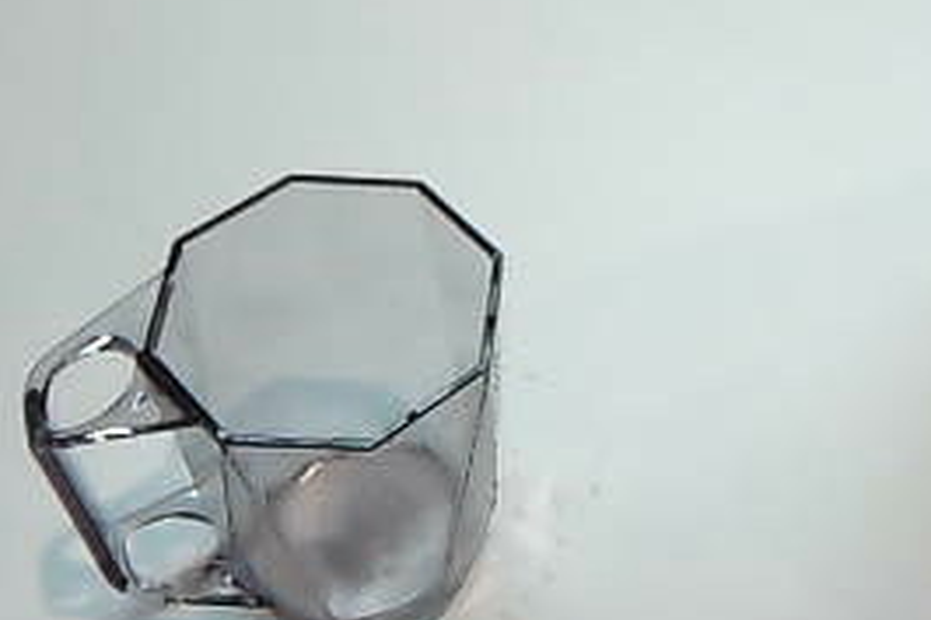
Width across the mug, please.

approx. 10.1 cm

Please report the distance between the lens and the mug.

approx. 34.4 cm

